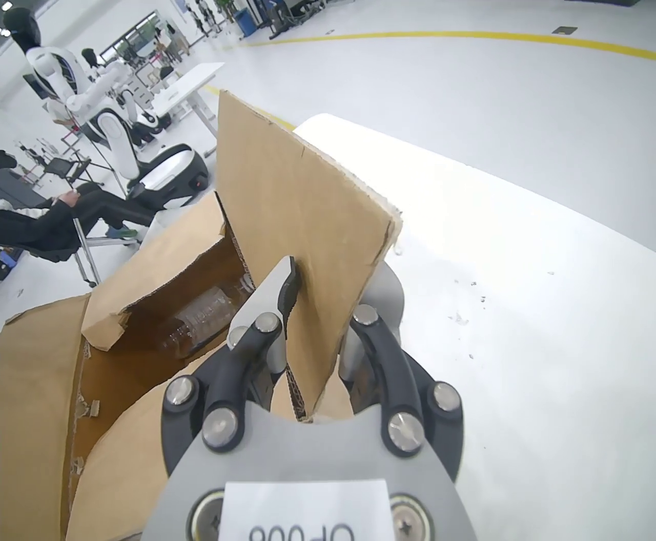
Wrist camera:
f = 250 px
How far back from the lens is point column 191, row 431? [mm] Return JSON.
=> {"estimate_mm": 61}
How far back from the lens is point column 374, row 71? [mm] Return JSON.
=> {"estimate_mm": 1878}
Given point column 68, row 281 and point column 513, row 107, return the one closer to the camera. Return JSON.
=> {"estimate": "point column 513, row 107"}
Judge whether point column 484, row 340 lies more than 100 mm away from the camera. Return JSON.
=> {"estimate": true}
